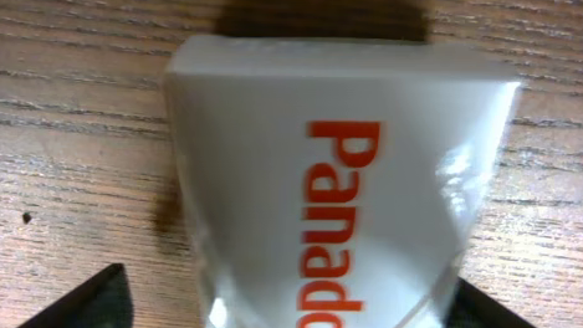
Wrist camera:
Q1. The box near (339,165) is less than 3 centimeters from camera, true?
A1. No

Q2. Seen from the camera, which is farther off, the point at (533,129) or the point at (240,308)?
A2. the point at (533,129)

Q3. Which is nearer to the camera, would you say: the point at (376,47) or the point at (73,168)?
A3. The point at (376,47) is the nearer one.

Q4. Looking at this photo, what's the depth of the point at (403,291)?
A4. 7.2 centimeters, roughly.

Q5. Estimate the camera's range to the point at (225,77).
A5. Looks like 5.7 centimeters.

